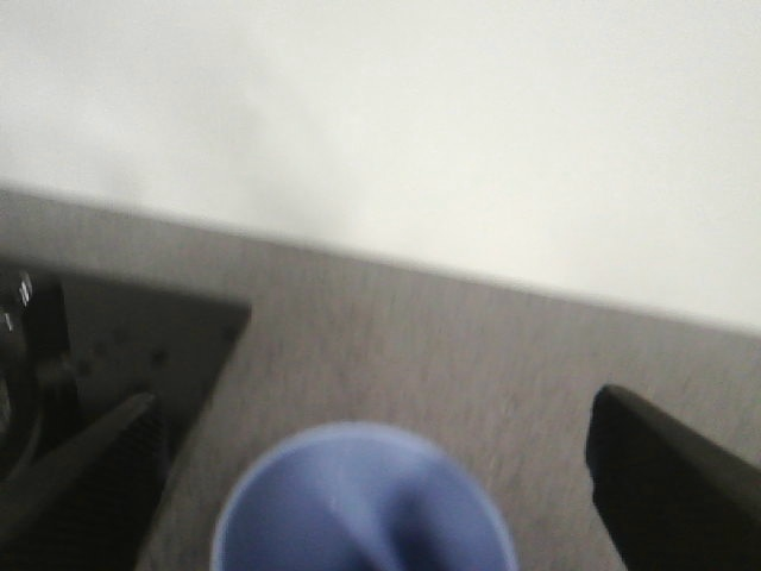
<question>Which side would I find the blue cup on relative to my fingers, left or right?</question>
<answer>Left.</answer>
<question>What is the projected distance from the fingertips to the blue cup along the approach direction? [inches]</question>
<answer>Around 2.7 inches.</answer>
